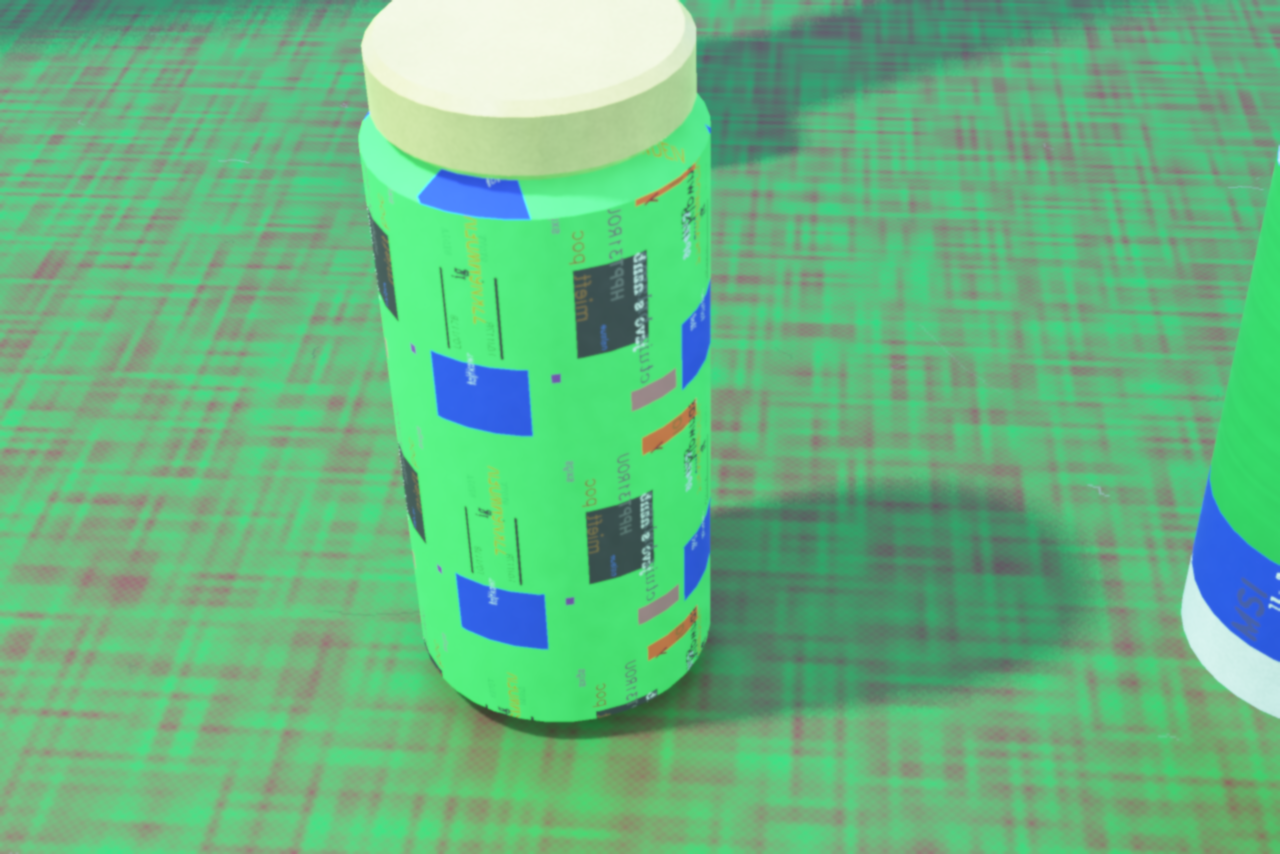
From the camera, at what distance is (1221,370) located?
19.33 inches

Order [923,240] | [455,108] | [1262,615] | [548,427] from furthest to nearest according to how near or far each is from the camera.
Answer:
[923,240]
[1262,615]
[548,427]
[455,108]

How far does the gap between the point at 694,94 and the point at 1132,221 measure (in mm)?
257

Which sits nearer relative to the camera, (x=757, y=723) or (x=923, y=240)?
(x=757, y=723)

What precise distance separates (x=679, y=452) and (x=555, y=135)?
78 mm

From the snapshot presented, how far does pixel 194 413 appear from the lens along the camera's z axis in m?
0.49

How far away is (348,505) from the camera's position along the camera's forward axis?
0.46 m

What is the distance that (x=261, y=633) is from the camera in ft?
1.38

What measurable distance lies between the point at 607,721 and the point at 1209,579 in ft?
0.43

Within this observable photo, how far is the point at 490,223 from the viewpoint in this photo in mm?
316

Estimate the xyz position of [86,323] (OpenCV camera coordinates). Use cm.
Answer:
(-15.4, -2.9, 52.0)

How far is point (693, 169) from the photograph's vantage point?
32.9cm

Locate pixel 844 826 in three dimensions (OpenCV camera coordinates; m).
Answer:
(0.041, 0.080, 0.374)

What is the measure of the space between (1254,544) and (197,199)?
33.7 cm

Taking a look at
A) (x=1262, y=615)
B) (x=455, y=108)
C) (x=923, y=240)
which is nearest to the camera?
(x=455, y=108)

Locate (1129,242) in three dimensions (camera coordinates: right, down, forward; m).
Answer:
(0.141, -0.053, 0.541)

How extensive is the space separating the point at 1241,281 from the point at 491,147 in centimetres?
28.8

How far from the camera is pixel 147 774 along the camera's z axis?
38.9 cm

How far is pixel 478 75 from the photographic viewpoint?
0.31 m

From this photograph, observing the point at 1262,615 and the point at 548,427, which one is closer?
the point at 548,427

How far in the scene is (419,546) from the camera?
382 mm

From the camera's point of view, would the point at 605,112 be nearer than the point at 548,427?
Yes

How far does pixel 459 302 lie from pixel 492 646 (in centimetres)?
8.5
